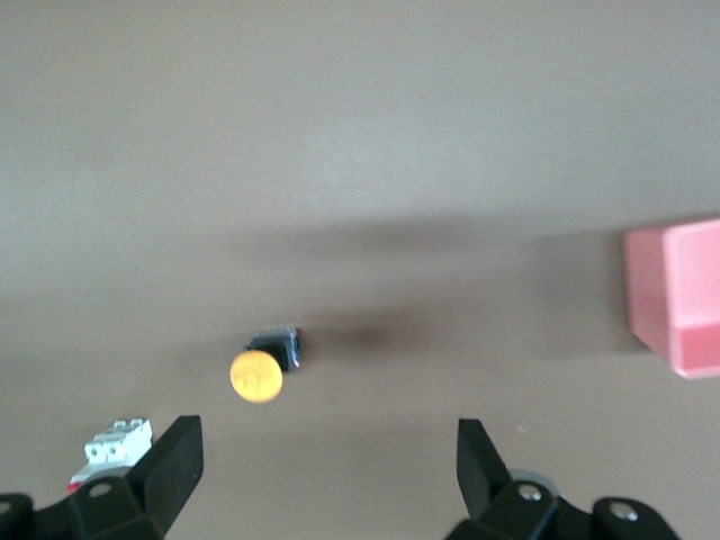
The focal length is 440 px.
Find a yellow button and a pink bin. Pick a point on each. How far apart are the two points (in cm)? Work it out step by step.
Yellow button: pixel (255, 374), depth ≈ 31.6 cm
Pink bin: pixel (671, 261), depth ≈ 29.8 cm
Gap across the image ≈ 30.2 cm
Depth gap = 31.6 − 29.8 = 1.8 cm
Distance = √(gap across the image² + depth gap²) = √(30.2² + 1.8²) = 30.3 cm
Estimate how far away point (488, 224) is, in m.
0.368
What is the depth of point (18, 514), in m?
0.098
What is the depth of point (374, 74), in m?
0.354
